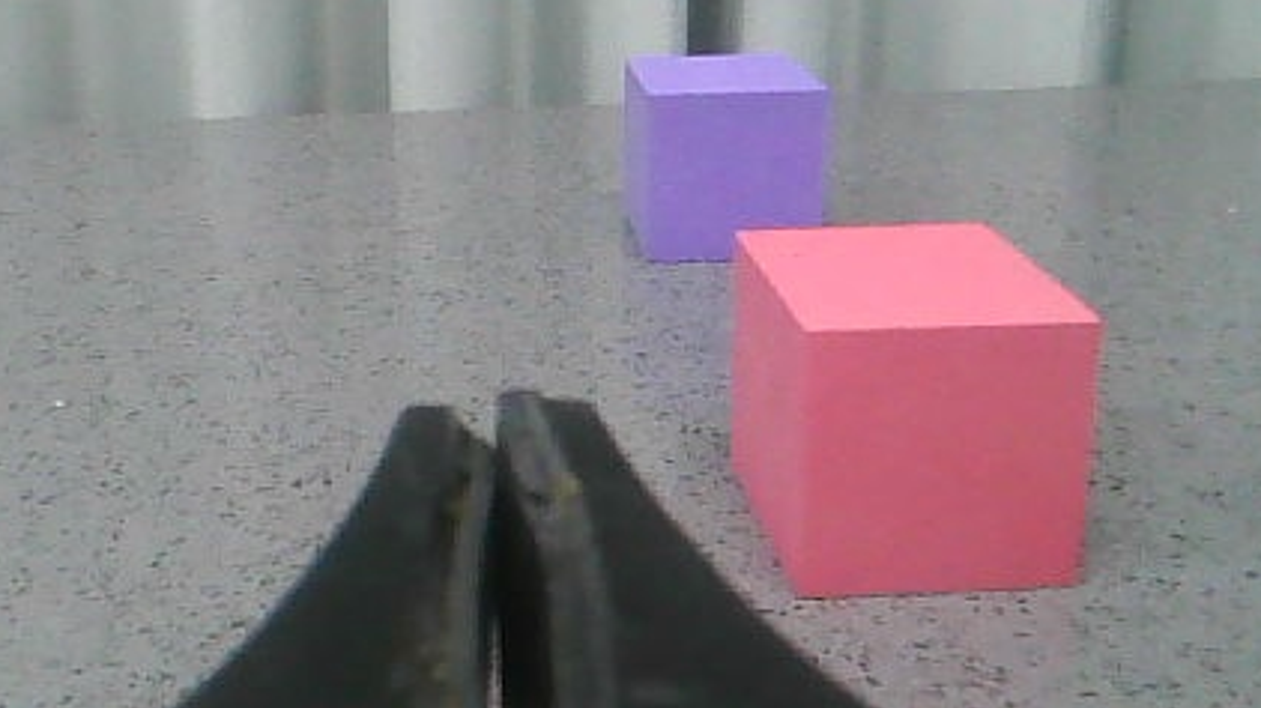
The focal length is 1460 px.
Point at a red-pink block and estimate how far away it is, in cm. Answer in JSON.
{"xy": [915, 365], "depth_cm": 29.4}
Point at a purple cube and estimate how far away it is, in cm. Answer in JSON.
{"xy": [730, 129], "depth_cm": 49.5}
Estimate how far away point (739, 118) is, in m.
0.494
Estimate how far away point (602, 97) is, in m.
0.739
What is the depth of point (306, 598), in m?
0.083
